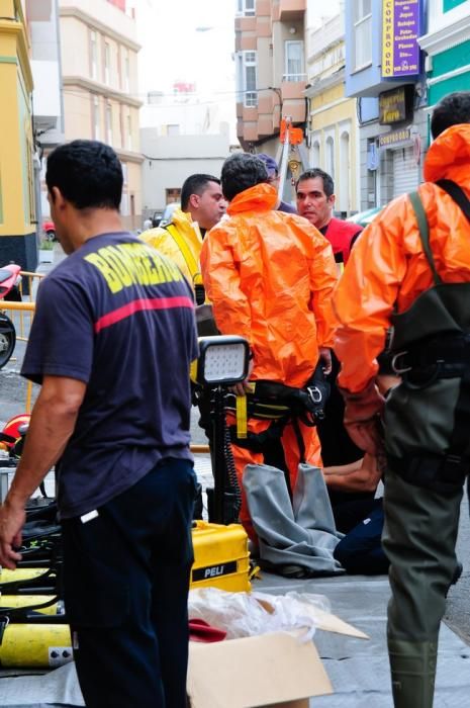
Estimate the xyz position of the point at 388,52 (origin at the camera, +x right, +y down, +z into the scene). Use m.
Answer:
(3.10, -6.09, 40.93)

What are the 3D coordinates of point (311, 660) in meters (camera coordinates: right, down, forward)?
(0.23, 0.94, 6.20)

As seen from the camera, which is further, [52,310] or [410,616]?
[410,616]

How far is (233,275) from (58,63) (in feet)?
186

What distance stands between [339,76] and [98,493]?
51.5 metres

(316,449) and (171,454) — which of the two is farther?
(316,449)

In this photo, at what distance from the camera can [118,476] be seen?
16.8ft

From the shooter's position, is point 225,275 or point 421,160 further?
point 421,160

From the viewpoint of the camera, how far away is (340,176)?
57643mm

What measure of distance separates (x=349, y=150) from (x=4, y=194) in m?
20.1

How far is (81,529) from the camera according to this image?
5.12 m

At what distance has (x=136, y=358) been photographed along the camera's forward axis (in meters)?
5.16

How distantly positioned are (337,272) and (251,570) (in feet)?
5.60

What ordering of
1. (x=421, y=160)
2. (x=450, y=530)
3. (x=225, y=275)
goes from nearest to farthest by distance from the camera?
(x=450, y=530)
(x=225, y=275)
(x=421, y=160)

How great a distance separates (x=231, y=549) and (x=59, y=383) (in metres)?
3.31

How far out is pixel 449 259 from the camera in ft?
19.1

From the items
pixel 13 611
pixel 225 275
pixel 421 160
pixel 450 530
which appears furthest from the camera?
pixel 421 160

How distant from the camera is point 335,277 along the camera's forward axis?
33.4 ft

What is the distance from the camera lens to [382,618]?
28.0 ft

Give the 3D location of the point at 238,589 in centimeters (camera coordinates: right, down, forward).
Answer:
(1, 95, 822)

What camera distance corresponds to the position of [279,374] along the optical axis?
9.99 meters

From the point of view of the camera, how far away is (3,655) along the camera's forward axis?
7.40 meters

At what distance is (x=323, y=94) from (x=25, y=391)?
4269cm
